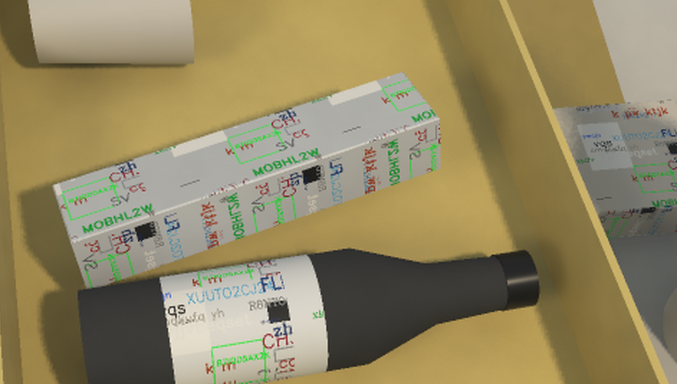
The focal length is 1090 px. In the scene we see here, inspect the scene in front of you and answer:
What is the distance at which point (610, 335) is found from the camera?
554 millimetres

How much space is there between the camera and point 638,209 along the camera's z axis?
0.617 m

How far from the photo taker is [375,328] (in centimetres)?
53.8

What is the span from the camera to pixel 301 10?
0.714m

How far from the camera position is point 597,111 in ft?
2.142

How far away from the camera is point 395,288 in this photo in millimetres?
545

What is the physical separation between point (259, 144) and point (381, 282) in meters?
0.095

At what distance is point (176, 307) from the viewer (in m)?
0.522

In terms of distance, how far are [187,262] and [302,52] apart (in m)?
0.168

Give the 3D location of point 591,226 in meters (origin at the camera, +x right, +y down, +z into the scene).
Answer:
(0.128, 0.017, 0.557)

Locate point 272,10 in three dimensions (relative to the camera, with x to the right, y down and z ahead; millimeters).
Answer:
(-43, -118, 712)

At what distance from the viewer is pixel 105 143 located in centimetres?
64.3

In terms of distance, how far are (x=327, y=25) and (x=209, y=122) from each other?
110mm
